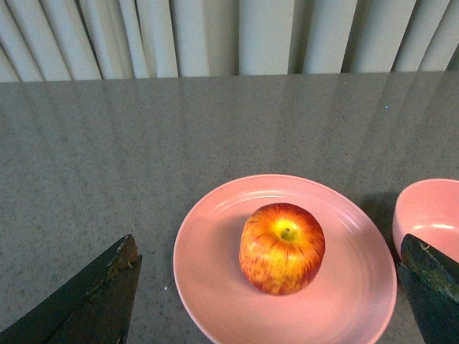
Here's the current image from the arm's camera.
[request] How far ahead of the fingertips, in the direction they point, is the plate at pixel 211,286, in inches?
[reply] 4.4 inches
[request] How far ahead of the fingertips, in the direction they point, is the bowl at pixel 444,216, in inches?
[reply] 7.2 inches
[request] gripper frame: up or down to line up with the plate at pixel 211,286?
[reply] down
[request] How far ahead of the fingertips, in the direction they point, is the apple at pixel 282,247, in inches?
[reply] 3.8 inches
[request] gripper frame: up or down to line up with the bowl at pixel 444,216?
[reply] down
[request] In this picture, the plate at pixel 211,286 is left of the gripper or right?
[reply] left
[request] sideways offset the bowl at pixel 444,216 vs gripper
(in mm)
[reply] right by 212 millimetres
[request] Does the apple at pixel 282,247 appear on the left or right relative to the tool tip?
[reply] right
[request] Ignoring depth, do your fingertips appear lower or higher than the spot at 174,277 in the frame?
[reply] higher
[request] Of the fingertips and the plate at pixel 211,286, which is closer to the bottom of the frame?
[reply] the plate at pixel 211,286
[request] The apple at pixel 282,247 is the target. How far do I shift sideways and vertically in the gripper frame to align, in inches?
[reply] right by 1.1 inches, down by 3.8 inches
